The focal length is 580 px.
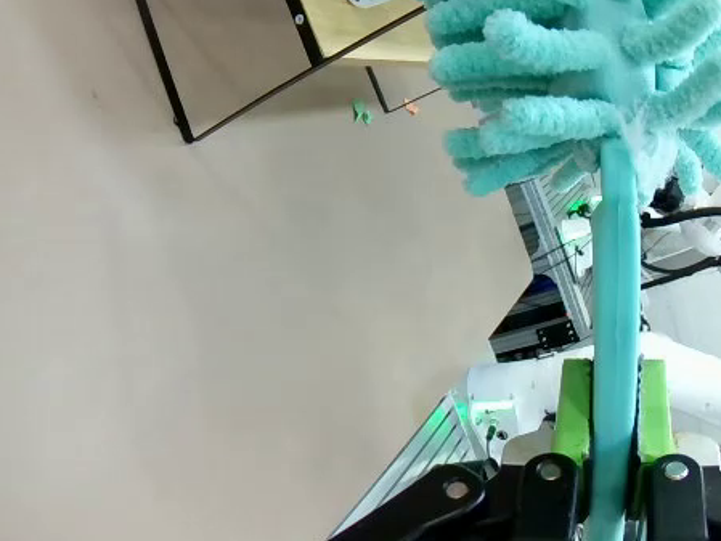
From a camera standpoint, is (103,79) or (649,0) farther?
(103,79)

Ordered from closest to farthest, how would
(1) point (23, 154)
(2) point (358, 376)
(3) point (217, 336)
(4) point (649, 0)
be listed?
(4) point (649, 0) < (1) point (23, 154) < (3) point (217, 336) < (2) point (358, 376)

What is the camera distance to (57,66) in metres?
0.41

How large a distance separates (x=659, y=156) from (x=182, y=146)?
49.9 cm

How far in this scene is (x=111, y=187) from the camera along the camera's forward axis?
1.438 ft

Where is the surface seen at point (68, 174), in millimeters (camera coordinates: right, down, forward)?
(-223, -72, 399)

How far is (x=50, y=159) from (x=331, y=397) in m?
0.39

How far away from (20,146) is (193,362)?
0.724 ft

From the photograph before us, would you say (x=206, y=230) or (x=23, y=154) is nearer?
(x=23, y=154)

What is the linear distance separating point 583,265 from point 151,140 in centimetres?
191.5

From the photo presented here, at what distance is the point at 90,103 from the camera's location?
440mm

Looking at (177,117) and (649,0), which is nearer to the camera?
(649,0)

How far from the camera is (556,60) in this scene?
10.5 centimetres

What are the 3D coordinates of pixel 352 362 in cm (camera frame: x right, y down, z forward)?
(-1.0, 11.1, 69.7)

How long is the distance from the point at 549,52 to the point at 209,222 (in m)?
0.48

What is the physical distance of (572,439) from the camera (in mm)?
112

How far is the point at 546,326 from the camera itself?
213.5 cm

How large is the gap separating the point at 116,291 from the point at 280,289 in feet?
0.74

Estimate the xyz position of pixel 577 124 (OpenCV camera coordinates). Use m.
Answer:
(0.043, -0.029, 0.107)

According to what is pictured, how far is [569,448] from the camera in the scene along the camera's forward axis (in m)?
0.11

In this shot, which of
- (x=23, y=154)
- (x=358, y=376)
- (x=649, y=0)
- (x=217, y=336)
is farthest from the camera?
(x=358, y=376)

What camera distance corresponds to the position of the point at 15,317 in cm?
33.0

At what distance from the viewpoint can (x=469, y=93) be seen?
129mm
